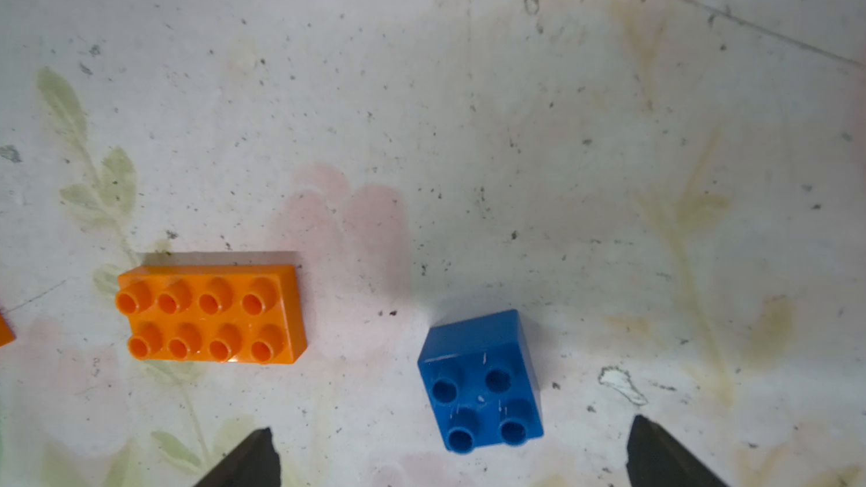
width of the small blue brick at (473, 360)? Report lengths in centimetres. I'd say 3.1 centimetres.
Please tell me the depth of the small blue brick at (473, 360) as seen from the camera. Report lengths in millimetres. Around 113 millimetres.
